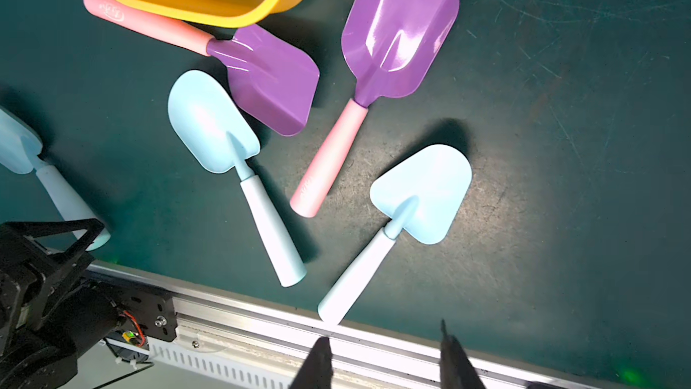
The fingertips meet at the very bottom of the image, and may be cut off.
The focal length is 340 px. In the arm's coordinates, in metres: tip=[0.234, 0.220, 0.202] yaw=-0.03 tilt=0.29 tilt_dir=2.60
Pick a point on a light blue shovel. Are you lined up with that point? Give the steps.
Light blue shovel: pixel (420, 191)
Spot straight below the gripper: (438, 166)
Error right in the picture ≈ -0.013 m
Error up in the picture ≈ -0.023 m
Picture right, in the arm's axes = (cos(yaw), sin(yaw)) = (cos(-0.03), sin(-0.03)) = (1.000, -0.030)
Picture up, in the arm's axes = (-sin(yaw), cos(yaw)) = (0.030, 1.000)
Move = error right × picture right + error up × picture up = -0.013 × (1.000, -0.030) + (-0.023) × (0.030, 1.000) = (-0.014, -0.023) m
New position = tip + move = (0.234, 0.220) + (-0.014, -0.023) = (0.220, 0.197) m
Length of the move = √((-0.014)² + (-0.023)²) = 0.027 m
Lined up (within 0.02 m)? 0.027 ≥ 0.02, so no
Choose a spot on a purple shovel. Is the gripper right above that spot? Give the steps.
Purple shovel: pixel (273, 74)
Spot straight below the gripper: (438, 166)
Error right in the picture ≈ -0.135 m
Error up in the picture ≈ 0.060 m
Picture right, in the arm's axes = (cos(yaw), sin(yaw)) = (cos(-0.03), sin(-0.03)) = (1.000, -0.030)
Picture up, in the arm's axes = (-sin(yaw), cos(yaw)) = (0.030, 1.000)
Move = error right × picture right + error up × picture up = -0.135 × (1.000, -0.030) + 0.060 × (0.030, 1.000) = (-0.133, 0.064) m
New position = tip + move = (0.234, 0.220) + (-0.133, 0.064) = (0.101, 0.284) m
Length of the move = √((-0.133)² + 0.064²) = 0.148 m
Lined up (within 0.02 m)? 0.148 ≥ 0.02, so no
